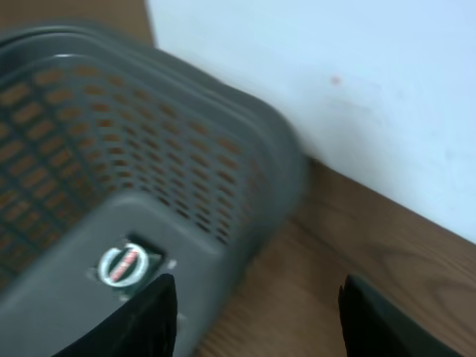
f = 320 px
To grasp the basket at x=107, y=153, the jaws have to slide left.
Moving straight along its axis, the tool tip reaches the level of the basket after 12.2 inches.
